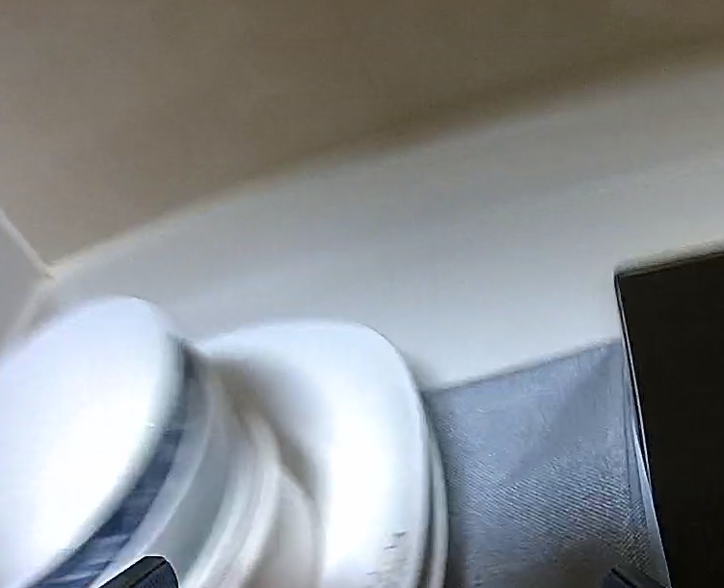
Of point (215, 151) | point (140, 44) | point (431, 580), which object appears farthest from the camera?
point (215, 151)

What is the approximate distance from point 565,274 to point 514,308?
2.8 cm

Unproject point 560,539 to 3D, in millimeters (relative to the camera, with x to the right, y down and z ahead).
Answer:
(61, 74, 204)

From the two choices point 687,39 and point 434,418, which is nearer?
point 434,418

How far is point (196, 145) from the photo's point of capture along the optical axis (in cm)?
37.7

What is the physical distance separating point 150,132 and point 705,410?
305 millimetres

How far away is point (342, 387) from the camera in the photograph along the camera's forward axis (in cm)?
25.2

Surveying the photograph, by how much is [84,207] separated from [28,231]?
49 mm

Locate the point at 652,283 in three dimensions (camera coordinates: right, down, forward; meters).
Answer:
(0.117, -0.006, 0.276)

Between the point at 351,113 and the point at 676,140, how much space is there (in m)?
0.161

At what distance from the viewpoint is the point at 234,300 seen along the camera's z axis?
410 mm

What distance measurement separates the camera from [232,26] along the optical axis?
0.332 meters

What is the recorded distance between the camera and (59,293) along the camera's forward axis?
1.436 ft

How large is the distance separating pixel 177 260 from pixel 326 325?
0.169 metres

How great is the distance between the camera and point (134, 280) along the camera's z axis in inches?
16.80

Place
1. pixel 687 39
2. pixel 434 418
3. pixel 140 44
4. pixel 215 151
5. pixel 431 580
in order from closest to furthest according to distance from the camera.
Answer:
pixel 431 580, pixel 434 418, pixel 687 39, pixel 140 44, pixel 215 151

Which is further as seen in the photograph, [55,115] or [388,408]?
[55,115]

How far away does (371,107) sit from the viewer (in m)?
0.354

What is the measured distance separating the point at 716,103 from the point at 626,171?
2.28 inches

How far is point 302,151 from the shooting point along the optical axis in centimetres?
37.5

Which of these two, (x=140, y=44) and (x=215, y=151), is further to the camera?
(x=215, y=151)

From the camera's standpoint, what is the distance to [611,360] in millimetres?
247

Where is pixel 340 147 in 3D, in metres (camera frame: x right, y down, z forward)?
(-0.011, -0.077, 0.371)
